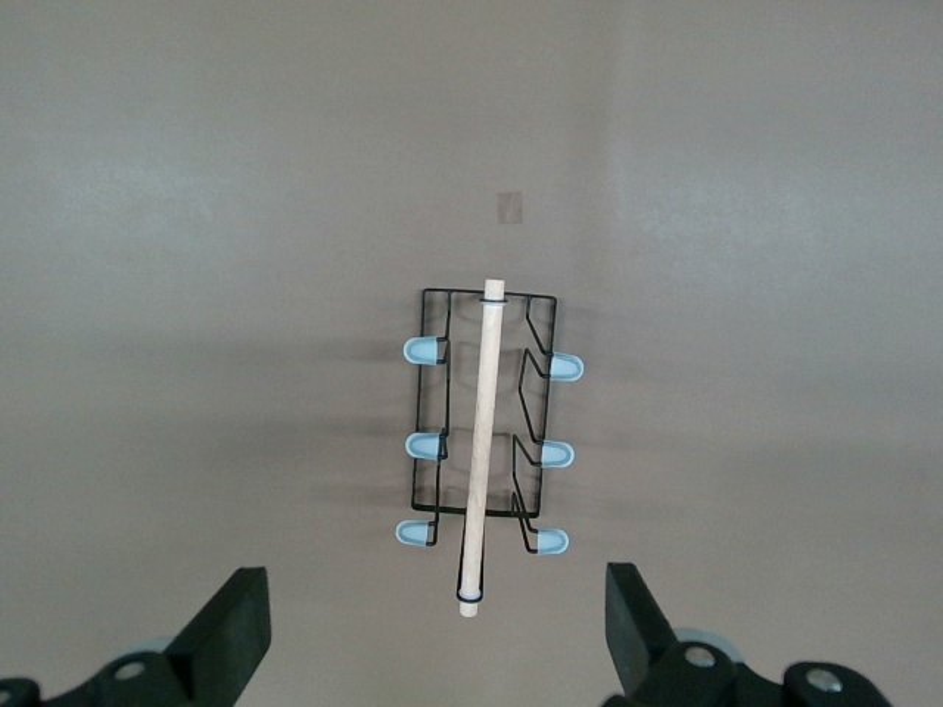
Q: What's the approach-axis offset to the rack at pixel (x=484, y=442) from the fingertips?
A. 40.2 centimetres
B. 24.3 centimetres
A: B. 24.3 centimetres
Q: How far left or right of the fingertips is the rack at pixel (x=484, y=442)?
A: right: 1.6 centimetres
